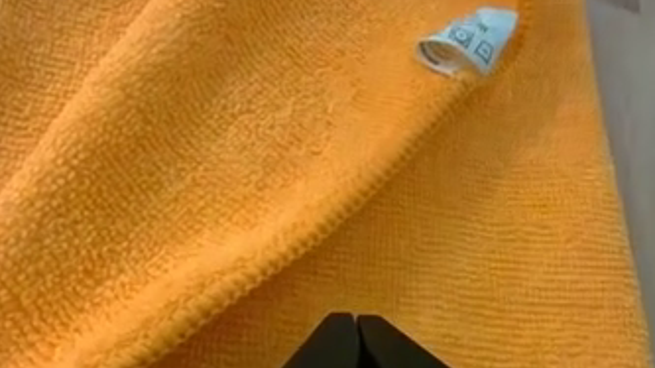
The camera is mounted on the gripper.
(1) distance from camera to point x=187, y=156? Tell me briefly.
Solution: Roughly 140 mm from the viewpoint.
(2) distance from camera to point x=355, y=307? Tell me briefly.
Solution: Roughly 136 mm from the viewpoint.
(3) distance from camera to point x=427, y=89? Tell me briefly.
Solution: Roughly 172 mm from the viewpoint.
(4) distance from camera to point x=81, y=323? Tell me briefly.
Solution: Roughly 113 mm from the viewpoint.
